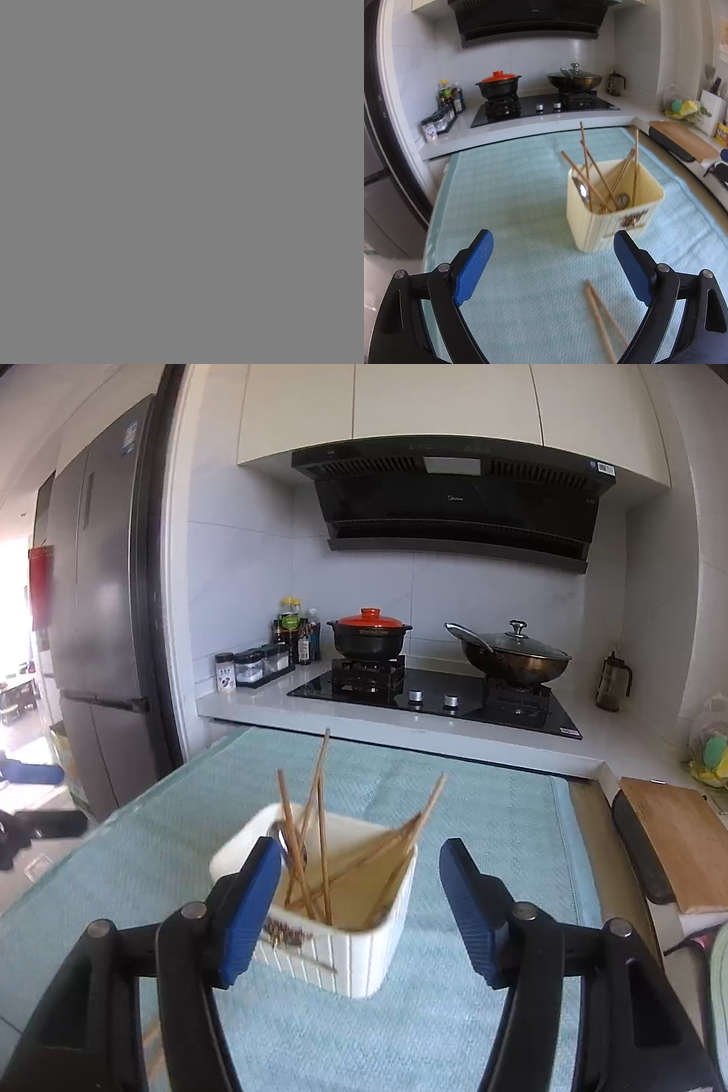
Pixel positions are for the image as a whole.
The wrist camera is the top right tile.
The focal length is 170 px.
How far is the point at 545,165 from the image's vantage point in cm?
55.4

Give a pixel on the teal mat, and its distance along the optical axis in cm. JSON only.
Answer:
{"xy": [509, 195], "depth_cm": 45.5}

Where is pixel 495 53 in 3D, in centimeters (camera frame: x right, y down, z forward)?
(-33.7, -83.9, 86.4)

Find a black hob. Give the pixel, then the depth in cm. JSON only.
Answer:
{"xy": [540, 108], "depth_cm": 76.4}

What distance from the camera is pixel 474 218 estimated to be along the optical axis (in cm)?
40.0

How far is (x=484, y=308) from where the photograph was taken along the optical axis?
0.779ft

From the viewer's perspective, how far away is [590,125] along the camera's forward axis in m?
0.72

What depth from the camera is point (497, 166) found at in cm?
56.4

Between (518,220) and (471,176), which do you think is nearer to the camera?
(518,220)

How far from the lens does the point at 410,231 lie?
0.79 m

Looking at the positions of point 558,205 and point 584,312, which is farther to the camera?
point 558,205

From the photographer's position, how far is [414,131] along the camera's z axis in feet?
1.87

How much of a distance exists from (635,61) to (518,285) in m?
1.29

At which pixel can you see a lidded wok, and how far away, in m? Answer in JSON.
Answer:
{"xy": [574, 78], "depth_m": 0.734}

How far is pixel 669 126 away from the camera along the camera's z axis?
613 millimetres

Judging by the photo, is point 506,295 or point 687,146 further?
point 687,146

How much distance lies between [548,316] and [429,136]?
79.1cm

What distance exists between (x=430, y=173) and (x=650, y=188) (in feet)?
2.77

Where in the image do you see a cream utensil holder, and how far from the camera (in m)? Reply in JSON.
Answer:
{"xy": [612, 220], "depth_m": 0.247}

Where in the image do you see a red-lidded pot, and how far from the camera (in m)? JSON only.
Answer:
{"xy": [497, 83], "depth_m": 0.728}

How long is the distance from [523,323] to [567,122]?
696 millimetres

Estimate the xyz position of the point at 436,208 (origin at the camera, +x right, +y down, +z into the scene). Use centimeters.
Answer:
(-32.3, 7.6, 43.0)
